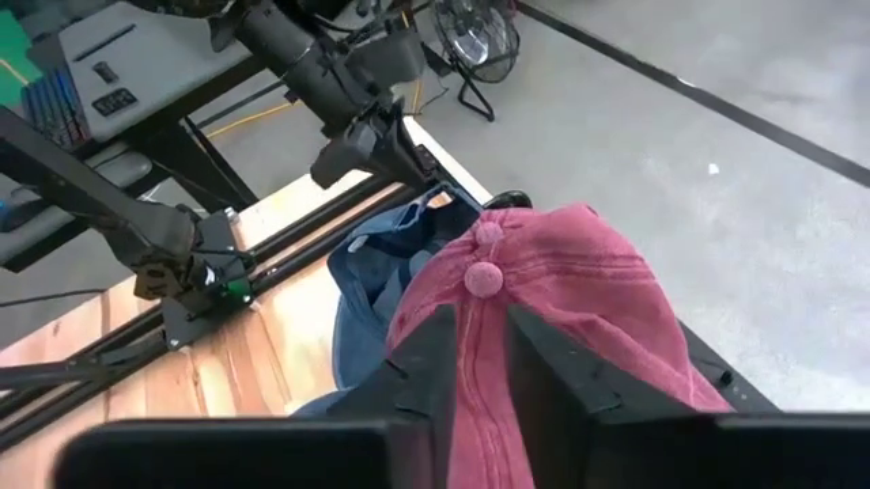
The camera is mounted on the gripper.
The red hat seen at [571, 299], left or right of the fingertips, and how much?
It's 5.1 cm to the right.
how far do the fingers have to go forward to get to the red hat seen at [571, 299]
9.4 cm forward.
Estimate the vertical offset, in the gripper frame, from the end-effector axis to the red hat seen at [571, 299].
The gripper should go 4.3 cm down.
